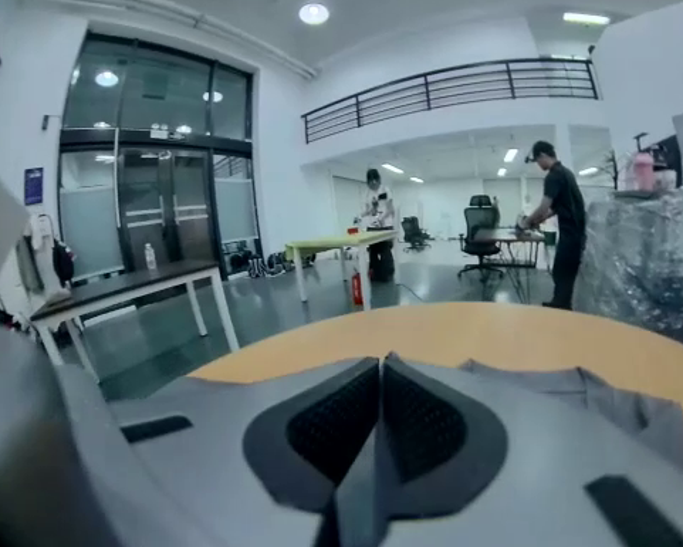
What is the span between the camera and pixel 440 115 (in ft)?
9.275

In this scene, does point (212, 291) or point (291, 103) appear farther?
point (291, 103)

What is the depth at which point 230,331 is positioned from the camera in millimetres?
1533

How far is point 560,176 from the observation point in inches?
43.10

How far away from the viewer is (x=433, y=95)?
9.411ft

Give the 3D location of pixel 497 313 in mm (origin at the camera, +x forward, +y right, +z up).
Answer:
(413, 356, -100)

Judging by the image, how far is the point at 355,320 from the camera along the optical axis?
1.660 ft

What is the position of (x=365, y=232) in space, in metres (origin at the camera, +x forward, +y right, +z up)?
(2.796, 0.314, 0.548)

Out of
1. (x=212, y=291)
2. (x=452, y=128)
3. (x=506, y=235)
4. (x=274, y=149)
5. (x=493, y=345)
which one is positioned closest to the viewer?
(x=493, y=345)

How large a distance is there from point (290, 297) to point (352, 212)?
4632mm

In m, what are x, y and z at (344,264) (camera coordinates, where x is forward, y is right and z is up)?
(3.387, 0.042, 0.134)

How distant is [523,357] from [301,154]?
18.430 feet

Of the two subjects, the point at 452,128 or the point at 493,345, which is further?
the point at 452,128

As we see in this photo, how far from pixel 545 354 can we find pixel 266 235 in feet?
15.542

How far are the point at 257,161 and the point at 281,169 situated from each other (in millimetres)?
589

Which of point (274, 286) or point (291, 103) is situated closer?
point (274, 286)

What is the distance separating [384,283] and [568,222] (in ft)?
7.608

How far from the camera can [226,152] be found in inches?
146.94

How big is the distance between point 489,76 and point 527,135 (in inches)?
49.94

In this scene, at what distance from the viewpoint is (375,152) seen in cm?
421.8

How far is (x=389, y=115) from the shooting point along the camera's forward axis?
3473 millimetres

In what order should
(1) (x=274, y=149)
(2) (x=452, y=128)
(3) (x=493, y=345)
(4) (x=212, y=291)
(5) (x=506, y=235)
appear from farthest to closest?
1. (1) (x=274, y=149)
2. (4) (x=212, y=291)
3. (2) (x=452, y=128)
4. (5) (x=506, y=235)
5. (3) (x=493, y=345)

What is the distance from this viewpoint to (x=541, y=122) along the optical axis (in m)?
1.903
